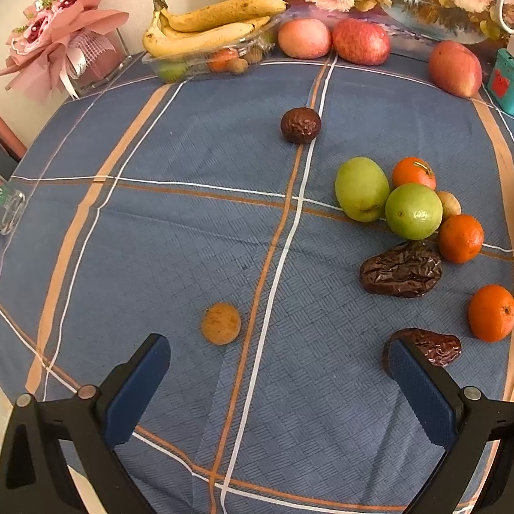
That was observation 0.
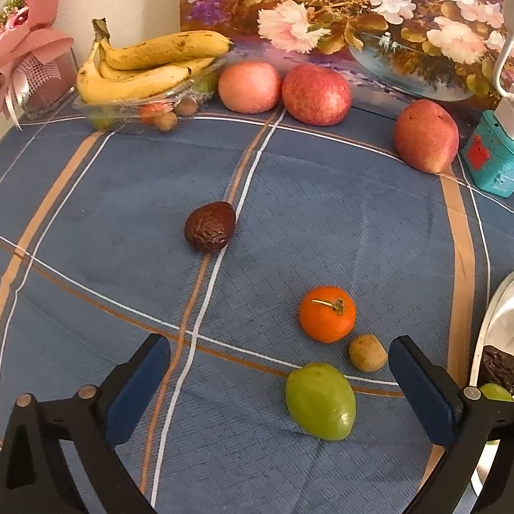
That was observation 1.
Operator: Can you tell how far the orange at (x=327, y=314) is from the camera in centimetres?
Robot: 14.7 centimetres.
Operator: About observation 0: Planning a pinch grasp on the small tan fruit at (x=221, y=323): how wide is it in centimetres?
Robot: 2.4 centimetres.
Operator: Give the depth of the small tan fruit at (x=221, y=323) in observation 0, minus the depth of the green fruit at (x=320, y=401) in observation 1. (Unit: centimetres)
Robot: 2.7 centimetres.
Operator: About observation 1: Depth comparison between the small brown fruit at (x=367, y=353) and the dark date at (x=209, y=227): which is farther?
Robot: The dark date.
